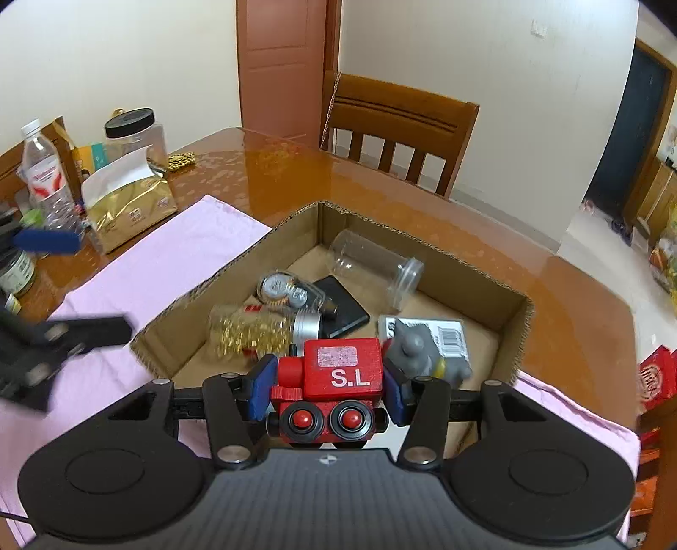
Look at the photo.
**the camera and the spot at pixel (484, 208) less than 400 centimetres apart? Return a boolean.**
true

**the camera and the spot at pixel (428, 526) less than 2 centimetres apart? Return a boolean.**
false

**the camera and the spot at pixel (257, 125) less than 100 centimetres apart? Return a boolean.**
false

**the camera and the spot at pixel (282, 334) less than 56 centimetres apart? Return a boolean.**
true

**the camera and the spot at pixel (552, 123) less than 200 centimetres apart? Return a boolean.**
true

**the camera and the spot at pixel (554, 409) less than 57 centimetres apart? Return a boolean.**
true

